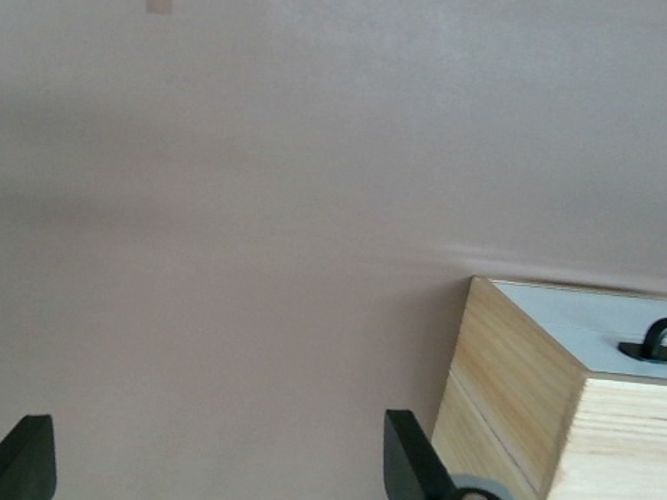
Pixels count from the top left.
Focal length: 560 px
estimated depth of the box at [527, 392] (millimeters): 482
